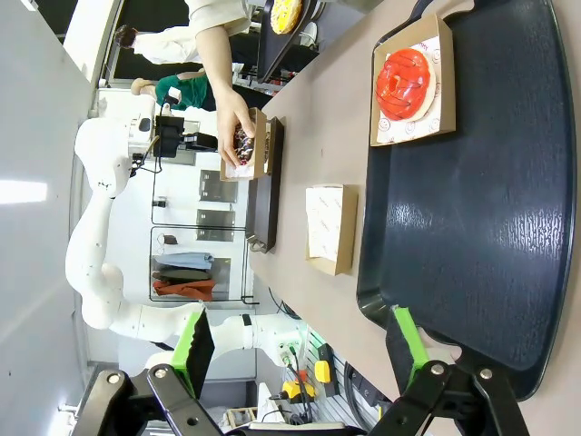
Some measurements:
The spot at pixel column 25, row 214 or the spot at pixel column 503, row 59, which one's closer?
=> spot at pixel column 503, row 59
How far back from the lens is the spot at pixel column 462, row 208, in mm?
=> 299
need distance the spot at pixel column 503, row 59 to the spot at pixel column 490, row 29
In mm, please.
=> 41
Which is the more faraway one, the spot at pixel column 139, row 358 or the spot at pixel column 398, row 144?
=> spot at pixel column 139, row 358
Depth comparison between the spot at pixel column 490, row 29 and the spot at pixel column 369, row 331: which is farther?
=> spot at pixel column 369, row 331
What's the distance between the spot at pixel column 139, row 358 and the spot at pixel column 369, row 331, in mm?
=> 4135
